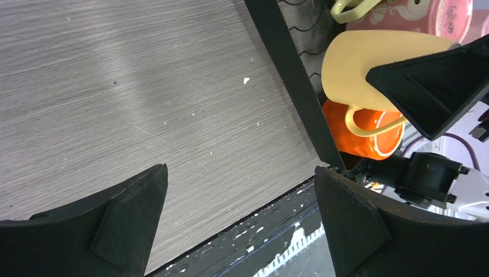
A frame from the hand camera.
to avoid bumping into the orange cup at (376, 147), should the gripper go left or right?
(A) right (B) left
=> (B) left
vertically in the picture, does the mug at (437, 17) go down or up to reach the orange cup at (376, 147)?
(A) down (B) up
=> (A) down
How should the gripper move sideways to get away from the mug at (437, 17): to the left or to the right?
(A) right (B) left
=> (B) left
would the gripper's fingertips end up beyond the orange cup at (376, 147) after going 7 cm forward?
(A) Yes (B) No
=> (B) No
